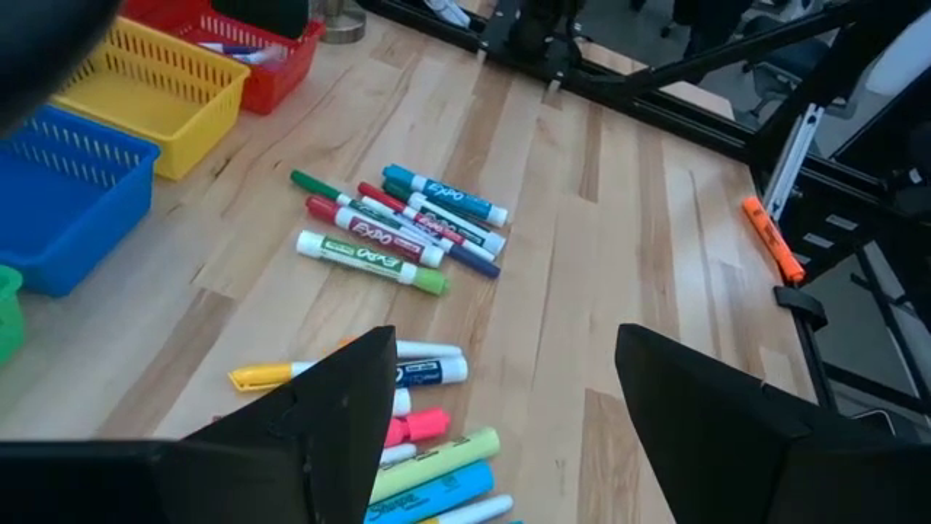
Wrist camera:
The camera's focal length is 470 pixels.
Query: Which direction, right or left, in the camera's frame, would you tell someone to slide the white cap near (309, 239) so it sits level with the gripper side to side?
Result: right
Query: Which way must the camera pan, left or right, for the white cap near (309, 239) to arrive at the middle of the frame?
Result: left
